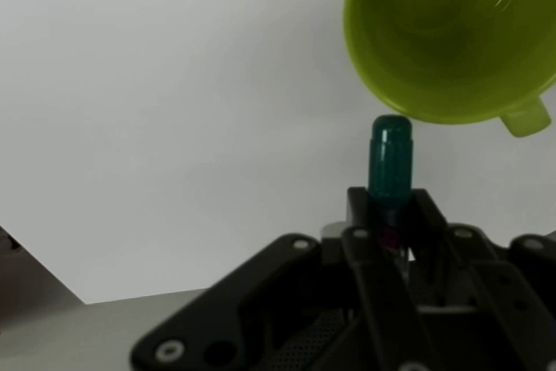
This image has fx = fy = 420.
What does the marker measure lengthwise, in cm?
3.6 cm
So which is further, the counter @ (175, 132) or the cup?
the counter
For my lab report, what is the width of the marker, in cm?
1.6 cm
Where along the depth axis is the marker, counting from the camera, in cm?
15.6 cm
